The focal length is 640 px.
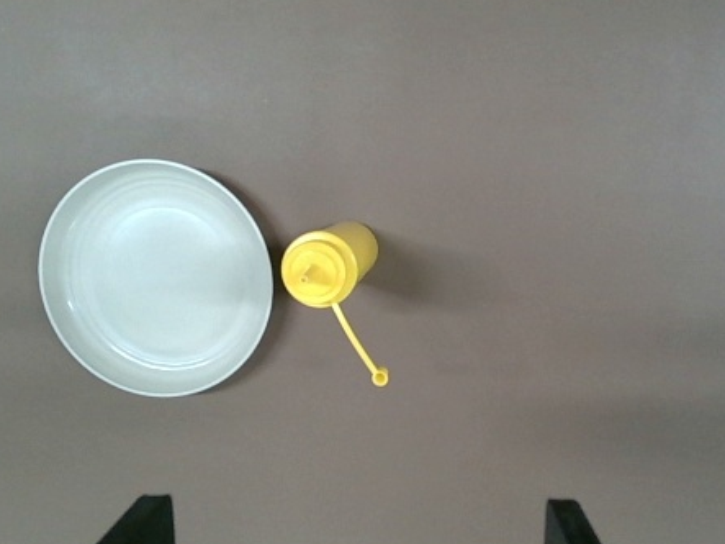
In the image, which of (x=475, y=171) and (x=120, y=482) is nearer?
(x=475, y=171)

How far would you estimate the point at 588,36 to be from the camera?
484mm

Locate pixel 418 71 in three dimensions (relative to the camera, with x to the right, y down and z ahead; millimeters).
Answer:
(45, -160, 505)

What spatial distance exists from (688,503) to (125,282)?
525 mm

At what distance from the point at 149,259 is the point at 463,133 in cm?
28.6

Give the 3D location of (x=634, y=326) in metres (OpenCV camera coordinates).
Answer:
(0.226, 0.046, 0.511)

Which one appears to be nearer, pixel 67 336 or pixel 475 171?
pixel 475 171

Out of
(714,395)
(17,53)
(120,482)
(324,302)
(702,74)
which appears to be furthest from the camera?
(120,482)

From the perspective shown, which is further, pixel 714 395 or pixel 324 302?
pixel 714 395

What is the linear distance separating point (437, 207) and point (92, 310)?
1.023ft

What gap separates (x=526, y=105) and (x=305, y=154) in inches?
7.19

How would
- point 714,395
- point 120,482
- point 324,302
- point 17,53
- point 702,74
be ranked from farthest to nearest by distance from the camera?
1. point 120,482
2. point 17,53
3. point 714,395
4. point 702,74
5. point 324,302

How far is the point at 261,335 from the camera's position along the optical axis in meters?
0.530

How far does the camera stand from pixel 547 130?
19.59 inches

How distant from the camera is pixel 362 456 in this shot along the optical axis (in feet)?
1.837

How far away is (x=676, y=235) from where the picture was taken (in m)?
0.496

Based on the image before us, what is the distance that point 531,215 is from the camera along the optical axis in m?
0.508

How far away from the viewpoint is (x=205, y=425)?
0.575 meters

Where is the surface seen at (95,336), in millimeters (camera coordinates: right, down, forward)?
(-231, 56, 566)

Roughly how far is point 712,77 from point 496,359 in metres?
0.282

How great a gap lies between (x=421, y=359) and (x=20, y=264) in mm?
362

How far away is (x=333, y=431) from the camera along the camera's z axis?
56.0cm

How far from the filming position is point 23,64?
0.549m
